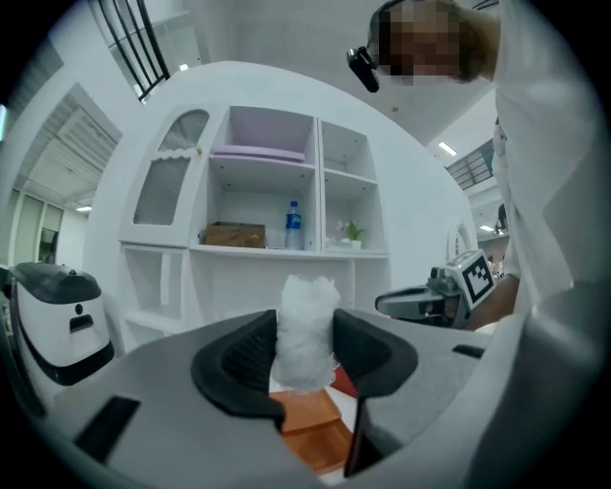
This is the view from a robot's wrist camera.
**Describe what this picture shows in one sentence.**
A fisheye view shows a gripper holding something white and fluffy in front of a white shelving unit, with a person in white leaning in at the right.

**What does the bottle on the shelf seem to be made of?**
It seems to be made of clear plastic.

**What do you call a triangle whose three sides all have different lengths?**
A scalene triangle

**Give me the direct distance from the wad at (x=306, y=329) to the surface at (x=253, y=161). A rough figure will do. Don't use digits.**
Five hundred forty-three millimetres.

